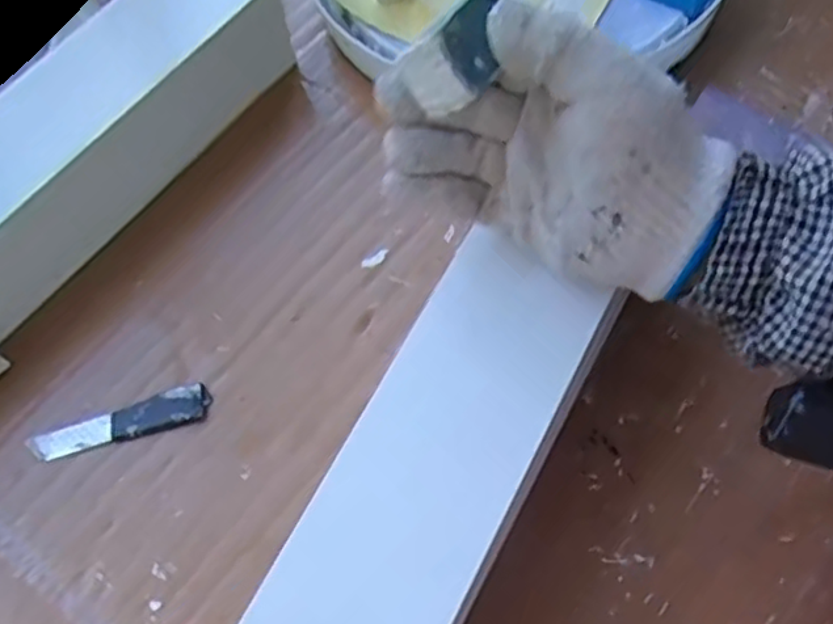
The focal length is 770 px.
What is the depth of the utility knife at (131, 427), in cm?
44.1
